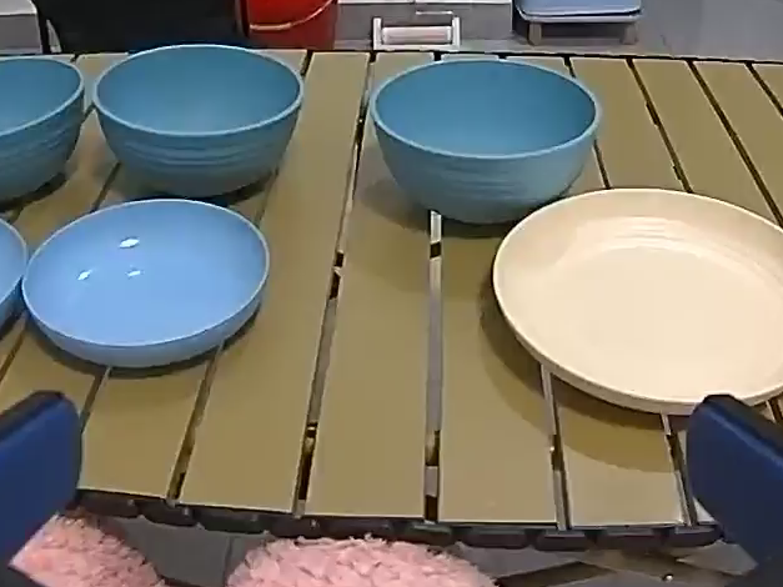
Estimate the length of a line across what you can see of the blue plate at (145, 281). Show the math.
Actual span ≈ 14.0 cm
Edges: (24, 284), (264, 284)
Span in the image = 264 - 24 = 240 px
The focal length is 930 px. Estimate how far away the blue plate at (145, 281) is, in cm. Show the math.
Distance = focal length · actual span / span in the image = 930 · 14.0 / 240 = 54.2 cm
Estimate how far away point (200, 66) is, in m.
0.692
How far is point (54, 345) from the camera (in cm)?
49.9
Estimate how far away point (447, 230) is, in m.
0.595
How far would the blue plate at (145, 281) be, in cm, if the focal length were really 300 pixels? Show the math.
Distance = focal length · actual span / span in the image = 300 · 14.0 / 240 = 17.5 cm
